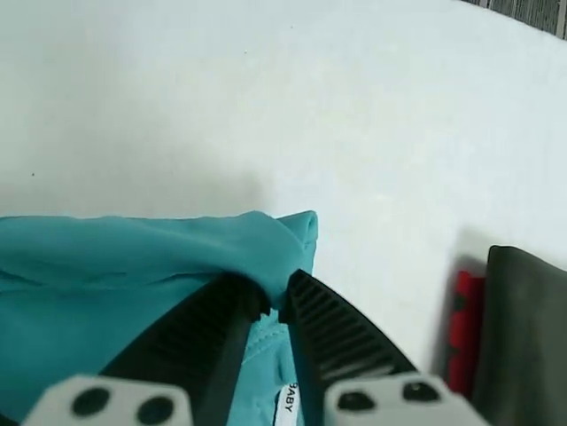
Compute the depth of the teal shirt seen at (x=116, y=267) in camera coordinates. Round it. roughly 14 centimeters
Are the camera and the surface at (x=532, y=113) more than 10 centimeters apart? yes
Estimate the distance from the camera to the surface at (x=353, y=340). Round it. roughly 10 centimeters
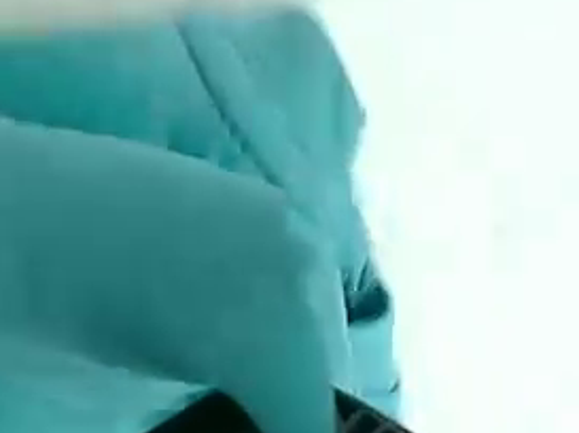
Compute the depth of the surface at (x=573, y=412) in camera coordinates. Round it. roughly 23 centimeters
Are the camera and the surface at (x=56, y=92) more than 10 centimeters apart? yes
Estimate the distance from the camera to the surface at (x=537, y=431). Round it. roughly 23 centimeters
